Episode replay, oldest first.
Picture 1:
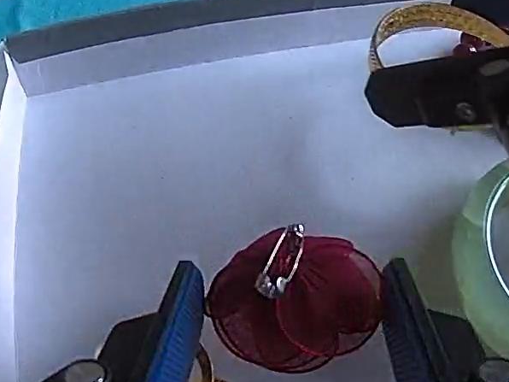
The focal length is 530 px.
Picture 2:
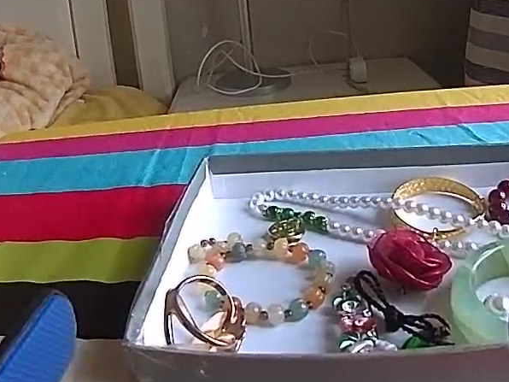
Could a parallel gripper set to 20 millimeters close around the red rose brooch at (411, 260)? no
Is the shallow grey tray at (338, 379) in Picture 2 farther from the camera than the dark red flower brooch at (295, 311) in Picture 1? yes
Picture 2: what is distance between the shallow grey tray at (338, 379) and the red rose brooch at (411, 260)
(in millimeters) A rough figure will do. 75
